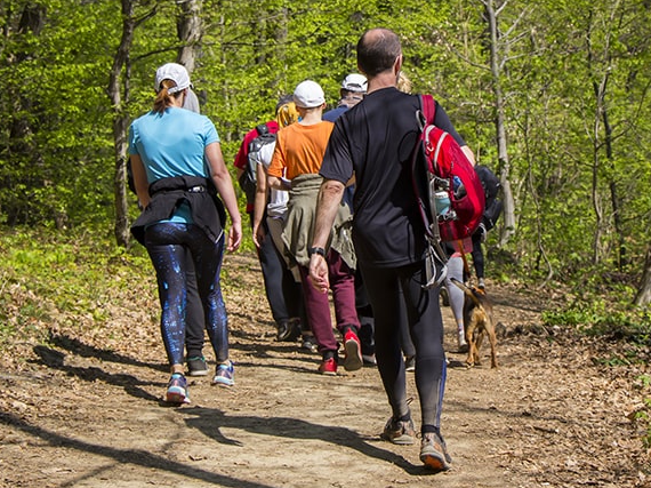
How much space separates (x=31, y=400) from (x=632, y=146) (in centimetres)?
1687

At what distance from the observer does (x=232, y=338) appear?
10046 mm

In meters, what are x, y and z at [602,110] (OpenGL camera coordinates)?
(4.93, 2.38, -17.46)

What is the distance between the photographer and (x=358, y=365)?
715 centimetres

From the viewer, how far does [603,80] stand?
17058mm

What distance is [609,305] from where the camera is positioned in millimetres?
14523

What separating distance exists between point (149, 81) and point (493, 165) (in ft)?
24.8

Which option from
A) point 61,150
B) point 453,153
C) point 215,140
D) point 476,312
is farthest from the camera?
point 61,150

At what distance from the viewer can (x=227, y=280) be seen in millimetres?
14256

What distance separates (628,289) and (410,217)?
12467mm

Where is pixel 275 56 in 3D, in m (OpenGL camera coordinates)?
(-0.88, 3.33, -17.53)

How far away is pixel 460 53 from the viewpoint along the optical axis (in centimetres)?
2147

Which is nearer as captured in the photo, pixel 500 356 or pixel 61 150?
pixel 500 356

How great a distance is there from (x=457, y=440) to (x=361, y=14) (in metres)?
16.2

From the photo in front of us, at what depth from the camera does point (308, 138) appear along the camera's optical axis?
7.84 m

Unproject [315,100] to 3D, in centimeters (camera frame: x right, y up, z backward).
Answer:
(-8, 113, -774)

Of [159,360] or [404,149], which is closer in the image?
[404,149]

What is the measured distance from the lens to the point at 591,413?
6861 millimetres

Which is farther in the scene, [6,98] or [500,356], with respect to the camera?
[6,98]

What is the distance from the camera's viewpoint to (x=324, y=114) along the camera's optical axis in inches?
335

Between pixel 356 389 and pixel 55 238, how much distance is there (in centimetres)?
996

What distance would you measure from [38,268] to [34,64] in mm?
6467

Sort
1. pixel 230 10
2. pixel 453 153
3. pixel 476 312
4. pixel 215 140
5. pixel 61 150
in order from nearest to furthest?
pixel 453 153 → pixel 215 140 → pixel 476 312 → pixel 230 10 → pixel 61 150
